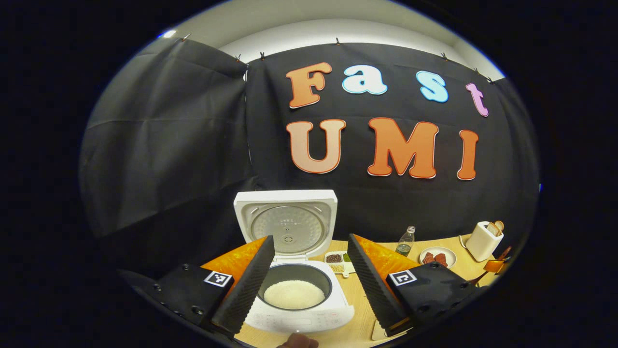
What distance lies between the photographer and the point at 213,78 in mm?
592

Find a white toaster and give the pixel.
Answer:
(484, 235)

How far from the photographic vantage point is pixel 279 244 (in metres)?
0.396

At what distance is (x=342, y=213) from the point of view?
802 mm

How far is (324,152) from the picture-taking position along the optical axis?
799mm

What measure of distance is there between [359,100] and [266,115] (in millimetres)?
574

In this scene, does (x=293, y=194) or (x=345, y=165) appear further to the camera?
(x=345, y=165)

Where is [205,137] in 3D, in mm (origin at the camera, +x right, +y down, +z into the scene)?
(-503, -206, 612)

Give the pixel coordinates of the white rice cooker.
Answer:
(301,302)

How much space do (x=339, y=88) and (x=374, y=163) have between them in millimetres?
488

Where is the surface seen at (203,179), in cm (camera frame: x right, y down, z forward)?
(-50.0, 2.6, 61.2)

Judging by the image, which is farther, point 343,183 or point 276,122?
point 276,122

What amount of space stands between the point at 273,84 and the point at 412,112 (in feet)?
2.782

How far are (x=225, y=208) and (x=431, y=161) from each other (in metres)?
1.104

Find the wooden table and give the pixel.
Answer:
[357, 309]

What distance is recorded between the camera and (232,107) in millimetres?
784

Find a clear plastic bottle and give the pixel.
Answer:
[405,241]

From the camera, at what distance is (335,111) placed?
0.730 m

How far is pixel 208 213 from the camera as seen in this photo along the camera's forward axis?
632mm

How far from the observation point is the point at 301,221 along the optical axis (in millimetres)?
367

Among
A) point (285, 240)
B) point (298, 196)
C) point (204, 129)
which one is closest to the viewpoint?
point (298, 196)
